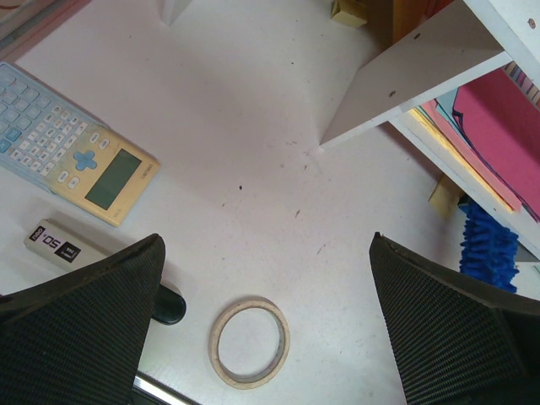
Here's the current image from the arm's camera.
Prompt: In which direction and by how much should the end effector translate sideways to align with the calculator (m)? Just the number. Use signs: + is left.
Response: 0.192

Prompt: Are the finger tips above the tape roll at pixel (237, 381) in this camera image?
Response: yes

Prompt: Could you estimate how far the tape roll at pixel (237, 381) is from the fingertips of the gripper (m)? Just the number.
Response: 0.267

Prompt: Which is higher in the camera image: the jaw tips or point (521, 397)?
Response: the jaw tips

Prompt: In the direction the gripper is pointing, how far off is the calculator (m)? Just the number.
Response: 0.151

